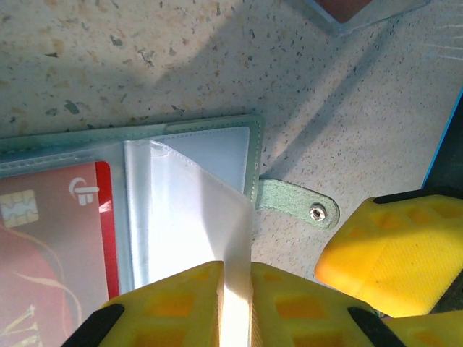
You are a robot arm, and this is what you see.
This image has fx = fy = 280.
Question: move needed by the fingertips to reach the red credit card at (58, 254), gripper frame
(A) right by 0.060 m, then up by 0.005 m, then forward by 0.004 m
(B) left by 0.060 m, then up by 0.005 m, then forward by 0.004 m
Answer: B

